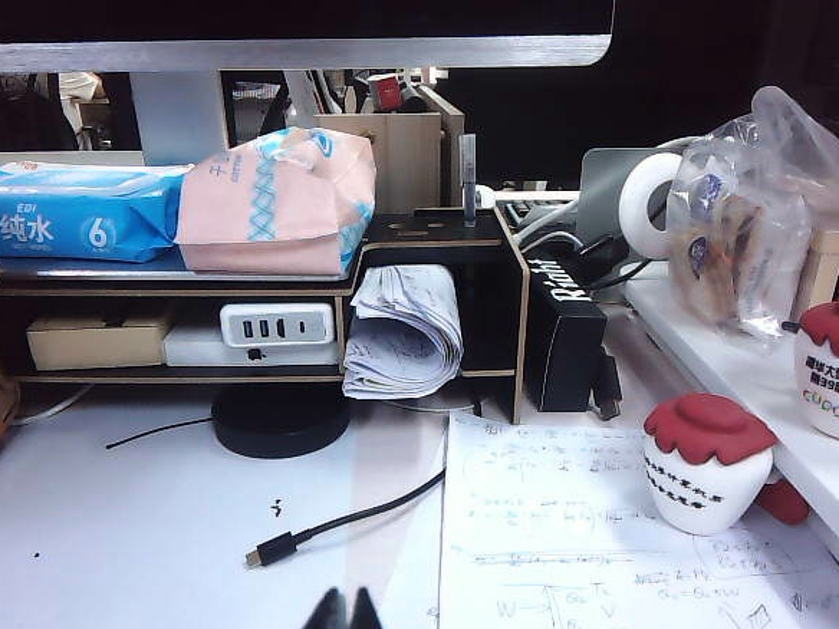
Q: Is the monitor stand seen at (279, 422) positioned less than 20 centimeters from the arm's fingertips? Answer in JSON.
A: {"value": false}
